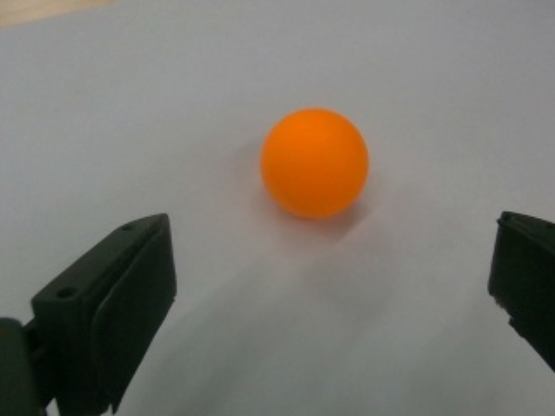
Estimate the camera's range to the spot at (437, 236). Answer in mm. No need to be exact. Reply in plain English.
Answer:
Approximately 149 mm.
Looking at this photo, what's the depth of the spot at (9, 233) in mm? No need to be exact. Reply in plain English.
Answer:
Roughly 137 mm from the viewpoint.
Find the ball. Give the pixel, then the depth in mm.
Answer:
(314, 162), 124 mm
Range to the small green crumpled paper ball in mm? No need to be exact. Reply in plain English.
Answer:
I can't answer that: there isn't a small green crumpled paper ball in the photo.
